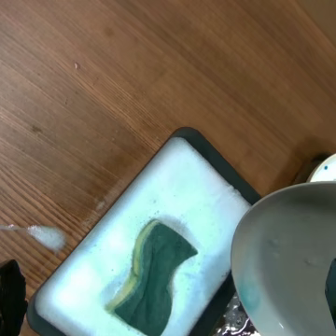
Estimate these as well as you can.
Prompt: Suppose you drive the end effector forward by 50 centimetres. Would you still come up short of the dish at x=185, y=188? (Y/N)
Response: N.

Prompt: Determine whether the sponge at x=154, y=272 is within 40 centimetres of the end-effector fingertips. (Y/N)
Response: Y.

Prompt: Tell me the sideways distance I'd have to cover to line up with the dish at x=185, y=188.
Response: That's 11 millimetres right.

